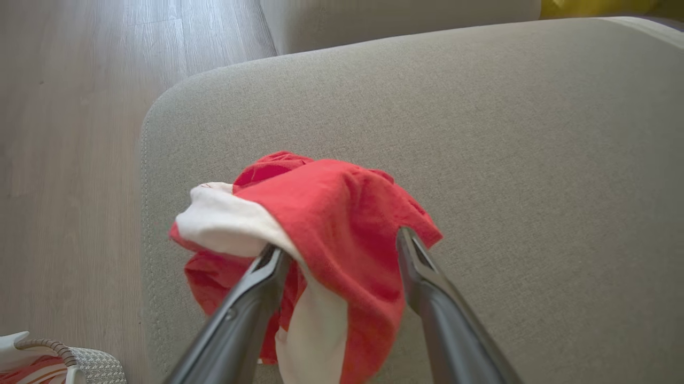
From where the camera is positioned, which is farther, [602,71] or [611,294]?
[602,71]

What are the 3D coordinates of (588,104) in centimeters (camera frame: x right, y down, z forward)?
(35.0, -12.3, 36.6)

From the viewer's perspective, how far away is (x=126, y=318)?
19.68 inches

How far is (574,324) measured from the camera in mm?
225

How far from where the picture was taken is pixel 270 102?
0.32m

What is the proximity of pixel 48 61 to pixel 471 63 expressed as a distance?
4.047 ft

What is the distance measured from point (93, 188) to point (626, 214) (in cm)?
97.0

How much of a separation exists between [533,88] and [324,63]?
0.29 meters

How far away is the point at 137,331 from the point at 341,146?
535 mm

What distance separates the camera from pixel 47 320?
0.48m

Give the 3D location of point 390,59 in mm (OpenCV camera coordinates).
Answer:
(69, -184, 370)

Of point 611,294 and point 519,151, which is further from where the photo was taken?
point 519,151

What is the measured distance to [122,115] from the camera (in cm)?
72.9

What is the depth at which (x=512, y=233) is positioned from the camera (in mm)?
261

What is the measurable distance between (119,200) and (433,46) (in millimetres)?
730

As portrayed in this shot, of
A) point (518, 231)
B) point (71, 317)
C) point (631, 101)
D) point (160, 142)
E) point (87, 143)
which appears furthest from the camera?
point (87, 143)

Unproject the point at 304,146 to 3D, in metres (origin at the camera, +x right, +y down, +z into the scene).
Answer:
(-0.040, -0.048, 0.288)

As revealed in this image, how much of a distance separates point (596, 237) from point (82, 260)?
2.815 feet

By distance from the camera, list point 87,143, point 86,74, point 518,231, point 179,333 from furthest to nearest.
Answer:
point 86,74 → point 87,143 → point 518,231 → point 179,333

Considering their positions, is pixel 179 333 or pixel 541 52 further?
pixel 541 52

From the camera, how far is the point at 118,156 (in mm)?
666

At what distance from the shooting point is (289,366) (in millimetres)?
120

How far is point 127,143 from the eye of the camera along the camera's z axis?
68.6 cm
